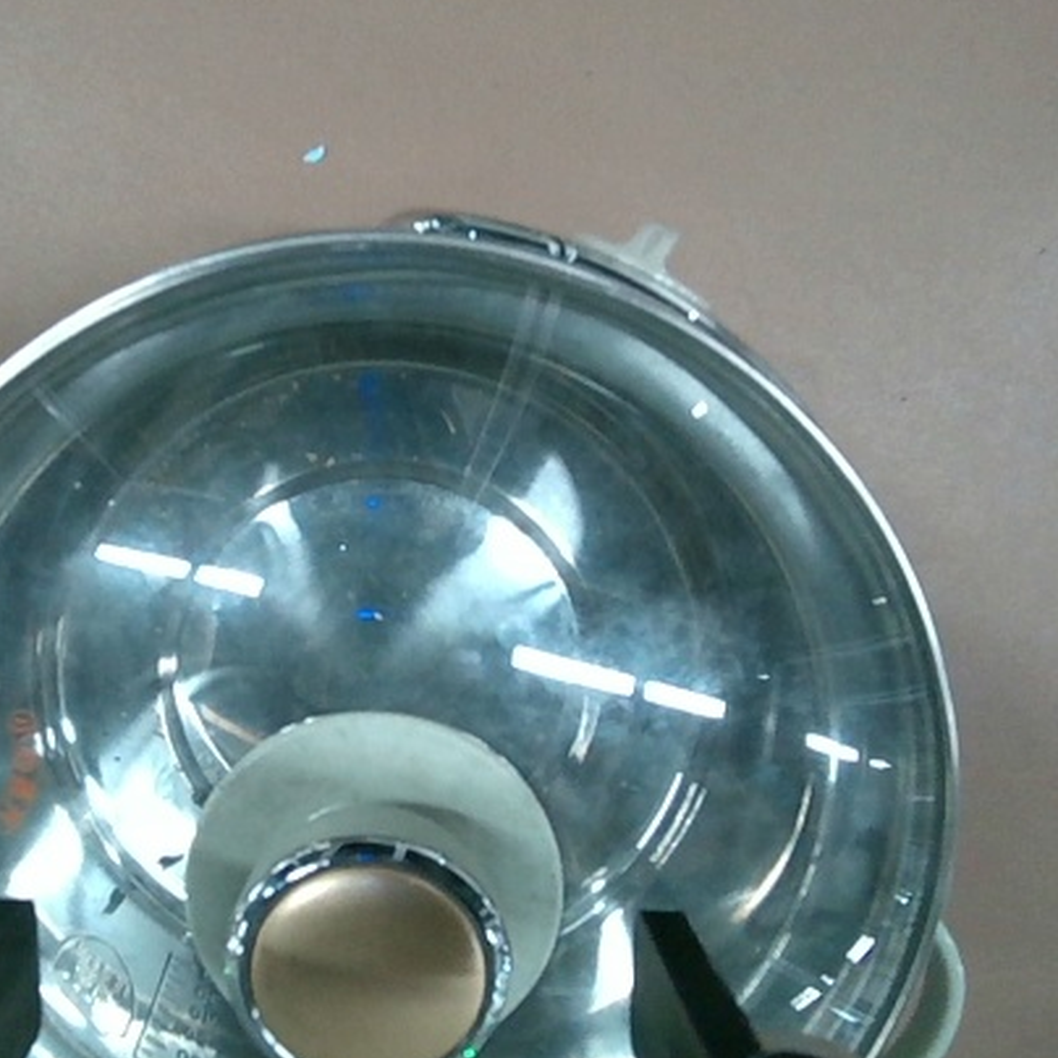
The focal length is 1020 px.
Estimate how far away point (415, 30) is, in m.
0.308
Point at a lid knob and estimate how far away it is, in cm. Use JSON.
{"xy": [365, 957], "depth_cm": 15.3}
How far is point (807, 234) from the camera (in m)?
0.319
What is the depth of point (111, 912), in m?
0.222
